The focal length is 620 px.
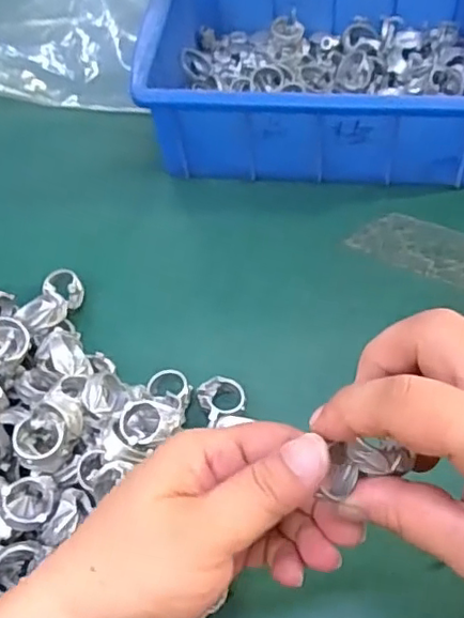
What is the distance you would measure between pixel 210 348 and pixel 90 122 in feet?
0.789

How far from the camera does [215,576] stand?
19.6 cm

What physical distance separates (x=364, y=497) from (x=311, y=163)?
27.4 centimetres

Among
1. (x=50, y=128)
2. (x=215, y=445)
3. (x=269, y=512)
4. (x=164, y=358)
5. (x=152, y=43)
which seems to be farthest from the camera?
(x=50, y=128)

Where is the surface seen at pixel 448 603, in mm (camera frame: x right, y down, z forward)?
(104, 142, 278)

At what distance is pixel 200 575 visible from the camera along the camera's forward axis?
0.192m

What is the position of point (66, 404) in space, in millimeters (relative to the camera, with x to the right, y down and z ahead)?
(-83, 49, 315)

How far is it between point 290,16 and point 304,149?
154mm

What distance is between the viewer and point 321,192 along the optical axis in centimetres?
44.5

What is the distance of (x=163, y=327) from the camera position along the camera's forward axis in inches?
15.44

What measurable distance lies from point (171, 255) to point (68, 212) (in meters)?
0.090

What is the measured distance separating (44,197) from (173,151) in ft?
0.342

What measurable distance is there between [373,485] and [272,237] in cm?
23.9

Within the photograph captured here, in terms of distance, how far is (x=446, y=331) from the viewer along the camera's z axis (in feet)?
0.667

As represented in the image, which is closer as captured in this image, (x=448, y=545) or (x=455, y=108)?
(x=448, y=545)

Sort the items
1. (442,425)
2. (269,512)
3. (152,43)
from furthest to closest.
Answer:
(152,43) → (269,512) → (442,425)

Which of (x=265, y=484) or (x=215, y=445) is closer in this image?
(x=265, y=484)

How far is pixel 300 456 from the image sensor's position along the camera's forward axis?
206mm

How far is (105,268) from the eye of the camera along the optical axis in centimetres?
42.4

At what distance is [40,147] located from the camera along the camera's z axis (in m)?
0.513

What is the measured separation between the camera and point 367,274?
0.399 meters

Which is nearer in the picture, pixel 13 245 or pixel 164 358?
pixel 164 358

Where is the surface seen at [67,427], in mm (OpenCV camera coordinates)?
(-81, 59, 309)
